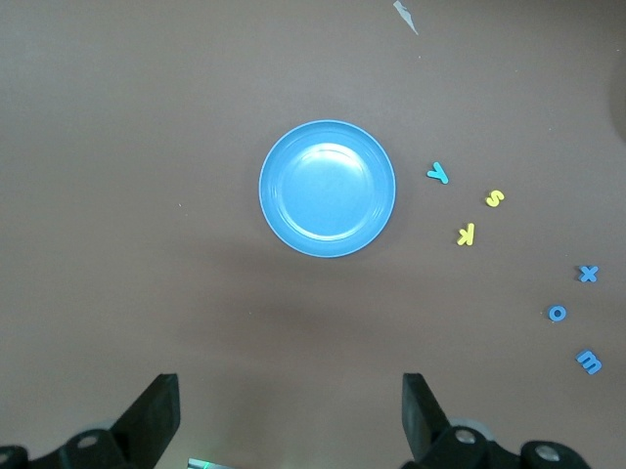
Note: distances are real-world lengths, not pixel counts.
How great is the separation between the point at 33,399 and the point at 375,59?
805mm

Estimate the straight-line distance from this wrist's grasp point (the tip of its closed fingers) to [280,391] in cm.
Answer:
51.2

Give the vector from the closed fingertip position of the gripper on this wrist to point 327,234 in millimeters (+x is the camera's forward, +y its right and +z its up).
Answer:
(411, 27, 70)

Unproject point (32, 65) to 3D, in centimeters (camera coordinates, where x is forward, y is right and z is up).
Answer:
(56.5, -42.6, 26.0)

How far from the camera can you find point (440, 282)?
0.587 meters

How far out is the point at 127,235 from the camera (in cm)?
60.3

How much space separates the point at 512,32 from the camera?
518 millimetres

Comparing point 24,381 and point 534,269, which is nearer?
point 534,269

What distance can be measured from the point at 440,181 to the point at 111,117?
504mm

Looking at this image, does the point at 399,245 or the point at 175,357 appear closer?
the point at 399,245

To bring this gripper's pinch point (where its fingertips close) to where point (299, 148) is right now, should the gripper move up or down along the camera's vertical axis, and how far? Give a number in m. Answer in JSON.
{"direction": "up", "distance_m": 0.195}

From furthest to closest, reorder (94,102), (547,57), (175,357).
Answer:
1. (175,357)
2. (94,102)
3. (547,57)

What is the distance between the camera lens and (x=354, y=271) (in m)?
0.592

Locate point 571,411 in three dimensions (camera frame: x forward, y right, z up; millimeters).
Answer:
(612, 417, -282)

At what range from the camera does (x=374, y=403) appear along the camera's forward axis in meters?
0.629

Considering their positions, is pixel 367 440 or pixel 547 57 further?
pixel 367 440

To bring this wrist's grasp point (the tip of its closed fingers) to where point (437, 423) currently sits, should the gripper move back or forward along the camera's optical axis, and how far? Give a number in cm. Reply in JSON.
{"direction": "back", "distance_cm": 5.0}

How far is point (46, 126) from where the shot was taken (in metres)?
0.580

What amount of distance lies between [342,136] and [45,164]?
0.467m

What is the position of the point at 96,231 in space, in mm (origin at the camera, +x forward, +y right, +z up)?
(605, -353, 13)

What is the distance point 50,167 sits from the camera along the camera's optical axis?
23.25 inches

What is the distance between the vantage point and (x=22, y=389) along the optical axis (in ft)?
2.176

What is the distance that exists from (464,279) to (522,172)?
0.180 meters

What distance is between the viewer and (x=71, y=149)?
58.4cm

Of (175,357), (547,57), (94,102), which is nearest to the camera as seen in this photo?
(547,57)

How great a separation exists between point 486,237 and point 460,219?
1.97 inches

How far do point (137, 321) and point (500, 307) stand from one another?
0.587 m
